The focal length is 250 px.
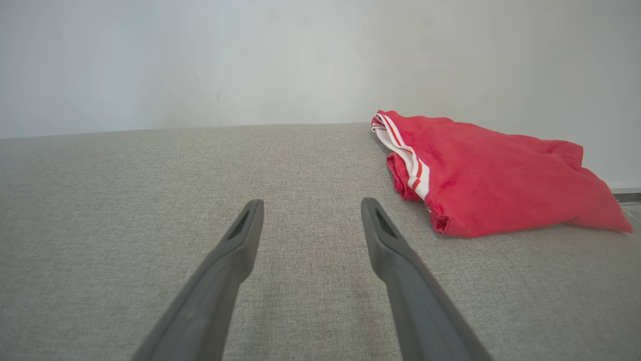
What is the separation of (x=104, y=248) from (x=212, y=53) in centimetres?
40.1

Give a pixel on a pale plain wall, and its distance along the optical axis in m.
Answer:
[250,60], 0.445 m

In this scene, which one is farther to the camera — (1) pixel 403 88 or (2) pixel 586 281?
(1) pixel 403 88

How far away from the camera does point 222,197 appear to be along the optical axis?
209mm

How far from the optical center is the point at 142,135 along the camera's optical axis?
0.320 meters

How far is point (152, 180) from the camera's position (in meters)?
0.227

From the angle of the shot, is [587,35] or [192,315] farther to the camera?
[587,35]

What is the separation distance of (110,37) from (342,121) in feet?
1.445

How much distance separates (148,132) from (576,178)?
0.486m

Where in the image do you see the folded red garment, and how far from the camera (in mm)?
[490,175], 207 mm

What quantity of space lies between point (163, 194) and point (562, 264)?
12.37 inches

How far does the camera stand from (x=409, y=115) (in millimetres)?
517

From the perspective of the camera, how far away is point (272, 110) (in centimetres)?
49.9

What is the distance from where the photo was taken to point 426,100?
0.501m

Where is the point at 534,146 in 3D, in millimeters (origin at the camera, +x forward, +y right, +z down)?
(256, 227, -56)

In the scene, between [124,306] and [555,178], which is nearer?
[124,306]

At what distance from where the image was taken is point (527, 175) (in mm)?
211

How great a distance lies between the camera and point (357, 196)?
214 millimetres

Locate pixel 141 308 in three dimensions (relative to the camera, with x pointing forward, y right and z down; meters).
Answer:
(0.137, -0.102, 0.062)
